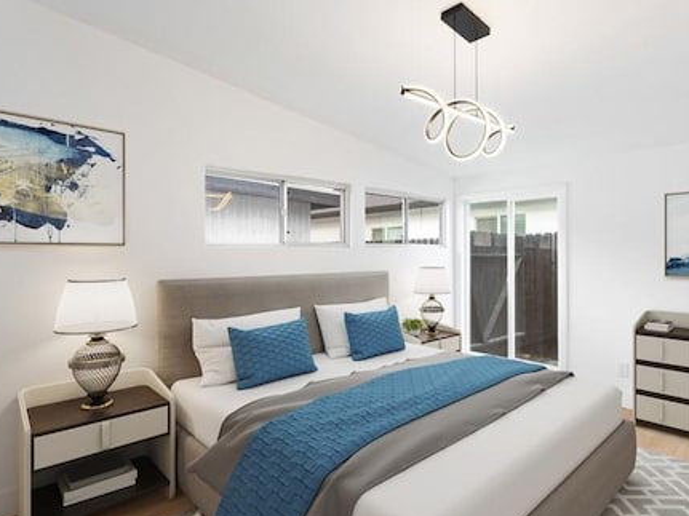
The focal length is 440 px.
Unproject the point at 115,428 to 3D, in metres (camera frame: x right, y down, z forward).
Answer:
(-1.17, 0.88, 2.43)

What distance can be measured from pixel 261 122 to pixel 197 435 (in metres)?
2.26

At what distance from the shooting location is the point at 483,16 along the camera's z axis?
2.19 metres

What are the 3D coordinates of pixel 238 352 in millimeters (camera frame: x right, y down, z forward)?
(-625, 571, 2773)

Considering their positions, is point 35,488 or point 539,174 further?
point 539,174

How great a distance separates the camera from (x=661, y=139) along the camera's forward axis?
3.30 metres

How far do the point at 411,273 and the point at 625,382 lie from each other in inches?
87.8

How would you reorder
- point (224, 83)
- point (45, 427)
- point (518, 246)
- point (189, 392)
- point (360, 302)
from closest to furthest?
point (45, 427) < point (189, 392) < point (224, 83) < point (360, 302) < point (518, 246)

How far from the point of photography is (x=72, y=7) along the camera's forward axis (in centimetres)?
258

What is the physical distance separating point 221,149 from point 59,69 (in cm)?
101

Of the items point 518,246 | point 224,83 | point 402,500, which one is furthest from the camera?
point 518,246

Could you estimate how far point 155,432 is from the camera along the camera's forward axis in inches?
101

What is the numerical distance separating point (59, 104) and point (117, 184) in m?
0.52

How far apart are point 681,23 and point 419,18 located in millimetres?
1298

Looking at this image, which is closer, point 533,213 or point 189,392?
point 189,392

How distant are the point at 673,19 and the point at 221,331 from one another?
9.99 feet

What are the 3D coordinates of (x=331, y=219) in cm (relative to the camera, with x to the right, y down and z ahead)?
(-10, -36, 411)

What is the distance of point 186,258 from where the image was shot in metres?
3.18

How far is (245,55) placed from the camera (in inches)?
114

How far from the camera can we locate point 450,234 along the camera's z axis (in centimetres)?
510

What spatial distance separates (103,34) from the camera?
280 cm

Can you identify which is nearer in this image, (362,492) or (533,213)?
(362,492)

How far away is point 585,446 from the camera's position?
2.14 meters
